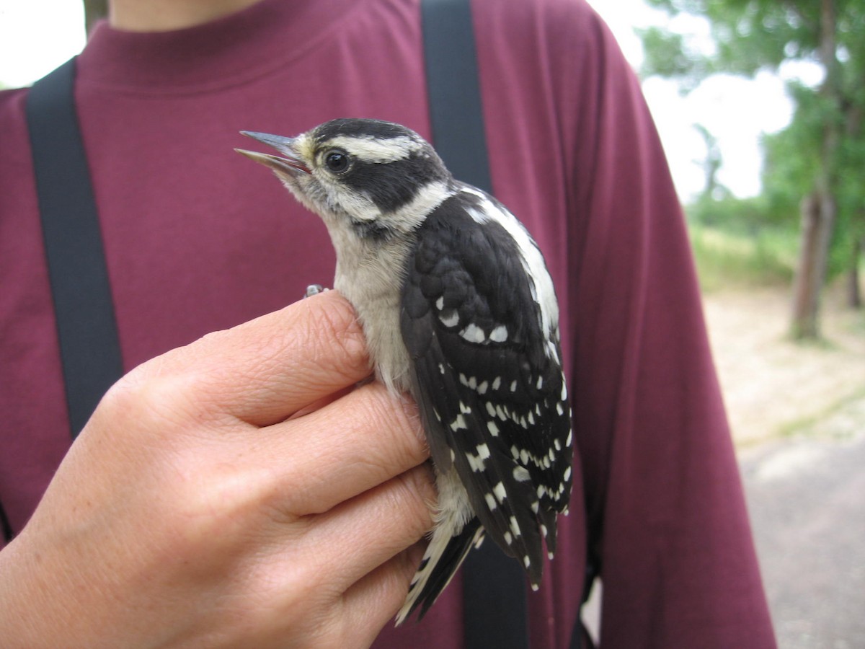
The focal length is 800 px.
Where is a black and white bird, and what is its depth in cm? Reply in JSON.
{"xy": [445, 330], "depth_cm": 16.2}
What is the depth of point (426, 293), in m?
0.163
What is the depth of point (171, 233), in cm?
18.0
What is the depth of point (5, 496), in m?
0.173
